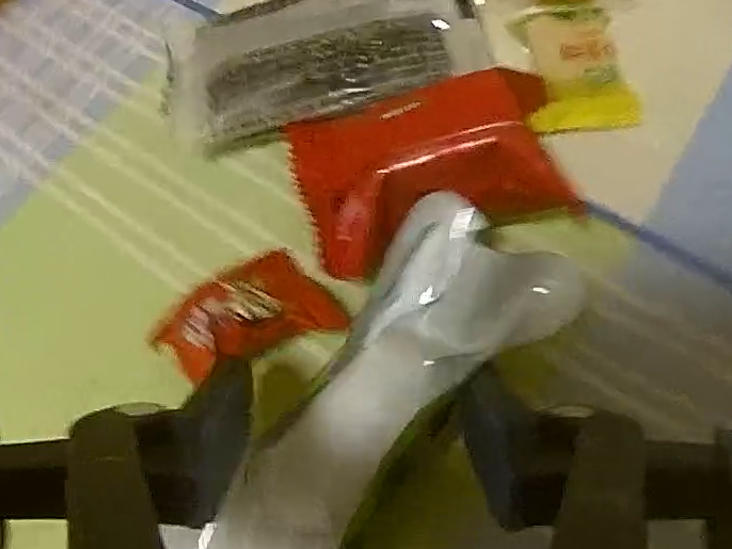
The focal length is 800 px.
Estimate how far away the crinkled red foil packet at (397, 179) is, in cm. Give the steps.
True size ~ 5.6 cm
Edges: (307, 207), (537, 137)
Apparent size = sqrt((537 - 307)**2 + (207 - 137)**2) = 240 px
Depth = focal length * true size / apparent size = 800 * 5.6 / 240 = 18.7 cm
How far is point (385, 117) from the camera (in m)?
0.192
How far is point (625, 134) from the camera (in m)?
0.208
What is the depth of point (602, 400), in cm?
17.4
